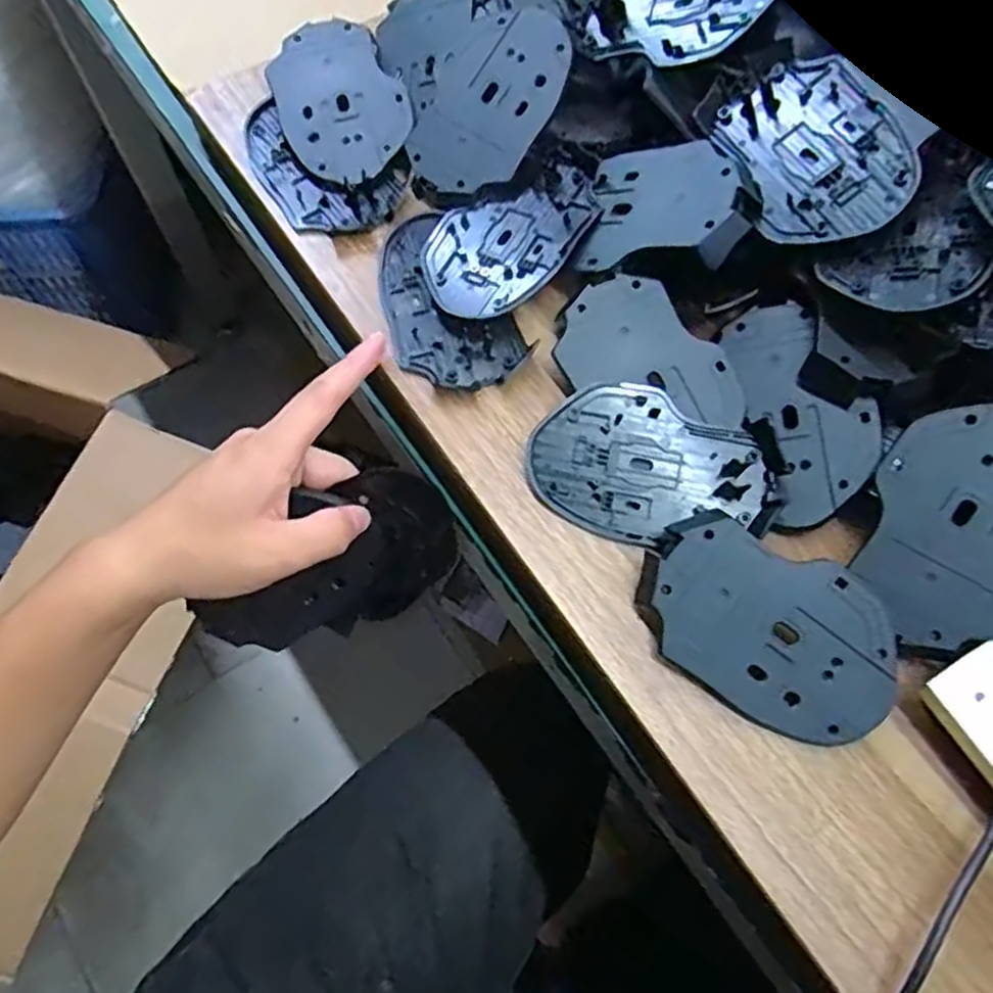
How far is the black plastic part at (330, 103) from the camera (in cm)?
42.2
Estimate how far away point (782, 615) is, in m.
0.32
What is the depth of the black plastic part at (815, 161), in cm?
35.6
